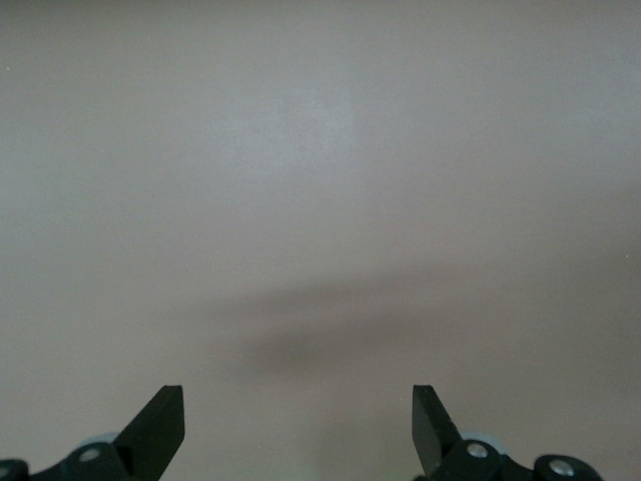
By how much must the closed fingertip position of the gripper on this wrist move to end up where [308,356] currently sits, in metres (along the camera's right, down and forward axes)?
(-0.014, 0.119, 0.468)

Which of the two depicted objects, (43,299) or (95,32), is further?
(43,299)

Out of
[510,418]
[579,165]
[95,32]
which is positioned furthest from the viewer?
[510,418]

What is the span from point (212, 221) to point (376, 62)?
1.128ft

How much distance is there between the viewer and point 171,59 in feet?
1.858

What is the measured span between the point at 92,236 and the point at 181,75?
0.282 m

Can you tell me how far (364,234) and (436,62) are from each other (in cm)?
27.9

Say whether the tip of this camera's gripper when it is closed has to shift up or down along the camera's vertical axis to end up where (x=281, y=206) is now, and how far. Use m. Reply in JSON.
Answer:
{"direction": "up", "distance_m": 0.121}

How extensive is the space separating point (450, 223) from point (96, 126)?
0.559m

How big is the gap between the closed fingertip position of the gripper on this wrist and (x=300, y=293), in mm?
455

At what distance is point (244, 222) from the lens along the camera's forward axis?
60.1 cm

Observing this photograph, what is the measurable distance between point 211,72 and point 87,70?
0.596 ft

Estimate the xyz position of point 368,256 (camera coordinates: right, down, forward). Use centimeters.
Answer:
(7.0, 1.8, 61.3)

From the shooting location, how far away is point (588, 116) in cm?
59.4

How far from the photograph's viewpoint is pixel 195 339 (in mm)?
624

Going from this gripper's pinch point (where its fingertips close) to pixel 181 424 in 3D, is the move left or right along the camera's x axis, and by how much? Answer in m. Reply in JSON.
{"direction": "left", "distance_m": 0.047}

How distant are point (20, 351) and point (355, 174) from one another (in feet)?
1.979

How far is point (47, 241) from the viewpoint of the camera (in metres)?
0.596

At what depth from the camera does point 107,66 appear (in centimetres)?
56.5

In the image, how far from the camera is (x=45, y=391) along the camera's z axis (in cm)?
62.8

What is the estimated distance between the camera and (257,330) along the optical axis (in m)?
0.624

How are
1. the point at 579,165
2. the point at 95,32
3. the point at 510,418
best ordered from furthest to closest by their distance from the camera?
the point at 510,418
the point at 579,165
the point at 95,32

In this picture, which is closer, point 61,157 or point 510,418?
point 61,157

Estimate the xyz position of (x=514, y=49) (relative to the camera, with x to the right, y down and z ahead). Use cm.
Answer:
(28.6, -29.3, 57.8)

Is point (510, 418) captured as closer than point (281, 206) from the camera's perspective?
No

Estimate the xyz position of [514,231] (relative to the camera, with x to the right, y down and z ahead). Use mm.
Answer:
(303, -21, 615)

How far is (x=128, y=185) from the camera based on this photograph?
58.9 centimetres
